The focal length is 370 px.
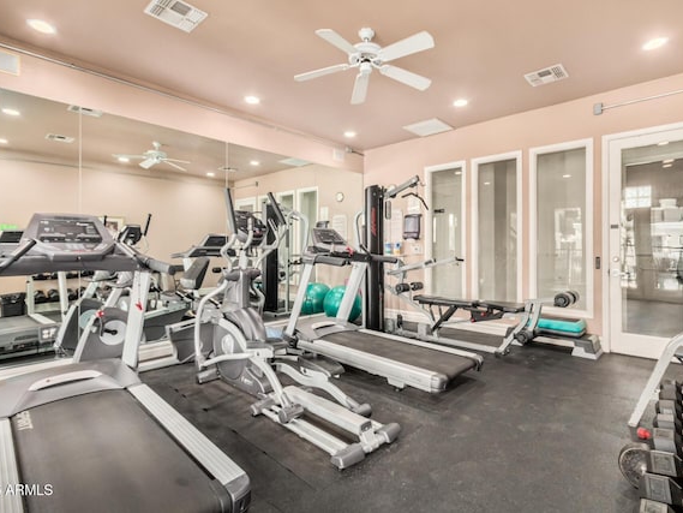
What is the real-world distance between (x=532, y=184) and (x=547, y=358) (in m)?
2.31

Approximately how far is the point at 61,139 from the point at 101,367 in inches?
93.9

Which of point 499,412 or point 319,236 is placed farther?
point 319,236

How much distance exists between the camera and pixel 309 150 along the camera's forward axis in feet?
19.8

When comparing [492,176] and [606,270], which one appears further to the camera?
[492,176]

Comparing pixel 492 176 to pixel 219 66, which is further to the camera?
pixel 492 176

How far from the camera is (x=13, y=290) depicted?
379 cm

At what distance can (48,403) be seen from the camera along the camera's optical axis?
2.21 meters

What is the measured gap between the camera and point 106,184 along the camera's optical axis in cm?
395

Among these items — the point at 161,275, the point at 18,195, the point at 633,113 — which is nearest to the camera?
the point at 18,195

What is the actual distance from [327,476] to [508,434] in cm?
130

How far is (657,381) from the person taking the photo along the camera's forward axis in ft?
7.40

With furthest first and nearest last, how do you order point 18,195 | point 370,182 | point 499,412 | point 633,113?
1. point 370,182
2. point 633,113
3. point 18,195
4. point 499,412

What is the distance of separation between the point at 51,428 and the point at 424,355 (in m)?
2.74

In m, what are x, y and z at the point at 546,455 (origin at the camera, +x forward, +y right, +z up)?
(2.20, 1.25, -1.21)

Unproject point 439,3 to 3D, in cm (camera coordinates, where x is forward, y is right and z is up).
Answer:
(274, 74, 190)

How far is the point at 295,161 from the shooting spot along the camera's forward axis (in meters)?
5.91

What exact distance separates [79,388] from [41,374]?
358 millimetres

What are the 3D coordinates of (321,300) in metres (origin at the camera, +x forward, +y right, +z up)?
(6.04, -0.33, -0.73)

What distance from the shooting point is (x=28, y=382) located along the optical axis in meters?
2.38

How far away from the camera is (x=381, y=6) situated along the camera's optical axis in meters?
2.79

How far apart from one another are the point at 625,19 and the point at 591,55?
58 cm

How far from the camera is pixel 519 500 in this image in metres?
1.81
